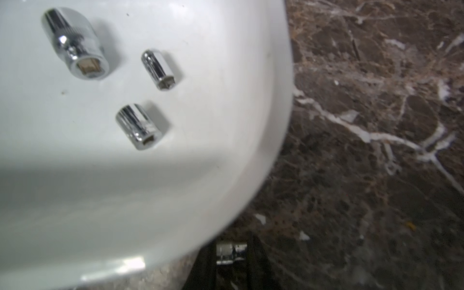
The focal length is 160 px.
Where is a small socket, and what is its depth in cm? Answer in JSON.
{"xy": [155, 63], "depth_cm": 10.4}
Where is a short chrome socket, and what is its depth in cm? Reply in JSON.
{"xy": [75, 41], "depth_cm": 9.3}
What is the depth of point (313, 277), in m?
0.101
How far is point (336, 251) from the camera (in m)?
0.103
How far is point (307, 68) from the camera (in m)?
0.120
